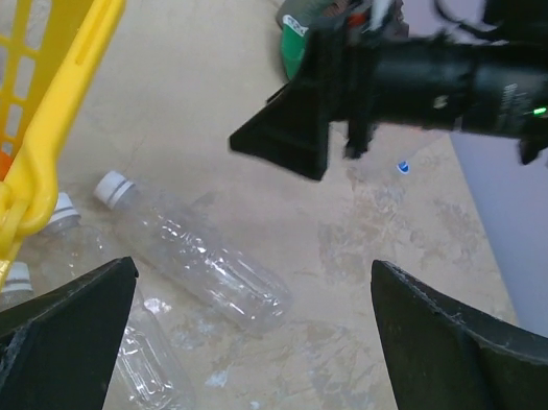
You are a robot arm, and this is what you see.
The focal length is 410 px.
Is a small leftward camera yaw a good way to centre the bottle cap near (18, 281)?
A) yes
B) no
-> A
If the image were spun a whole turn in its own plane, would the bottle cap near (18, 281) lie to the right or left of the white cap near (113, 185)?
A) left
B) right
-> A
If I rotate the picture 270 degrees clockwise, is the gripper above or below the white cap near (113, 185)?
A) below
B) above
-> B
